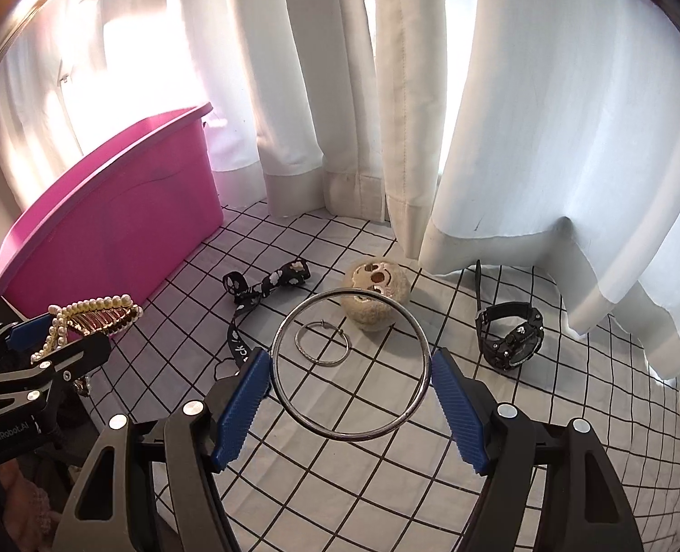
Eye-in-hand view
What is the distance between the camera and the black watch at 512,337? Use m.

Approximately 0.200 m.

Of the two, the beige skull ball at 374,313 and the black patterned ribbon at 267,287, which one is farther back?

That would be the black patterned ribbon.

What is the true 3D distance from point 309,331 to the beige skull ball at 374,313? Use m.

Roughly 0.074 m in a straight line.

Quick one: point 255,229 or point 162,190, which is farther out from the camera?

point 255,229

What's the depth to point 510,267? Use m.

About 0.311 m from the camera.

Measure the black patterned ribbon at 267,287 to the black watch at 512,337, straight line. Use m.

I'd say 0.243 m.

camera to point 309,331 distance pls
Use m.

It's roughly 0.273 m from the lens.

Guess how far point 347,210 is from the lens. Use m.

Close to 0.375 m.

